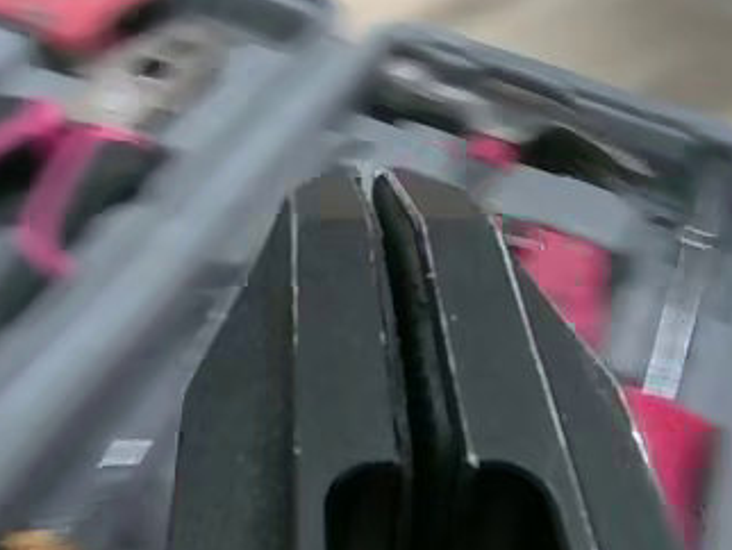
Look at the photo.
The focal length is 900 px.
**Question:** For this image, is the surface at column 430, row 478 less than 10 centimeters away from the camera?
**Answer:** yes

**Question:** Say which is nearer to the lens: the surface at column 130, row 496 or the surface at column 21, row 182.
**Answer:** the surface at column 130, row 496

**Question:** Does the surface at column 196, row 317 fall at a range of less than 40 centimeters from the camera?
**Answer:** yes

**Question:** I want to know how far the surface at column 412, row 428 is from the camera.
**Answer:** approximately 6.4 centimeters

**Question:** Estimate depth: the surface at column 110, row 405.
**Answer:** approximately 16.0 centimeters

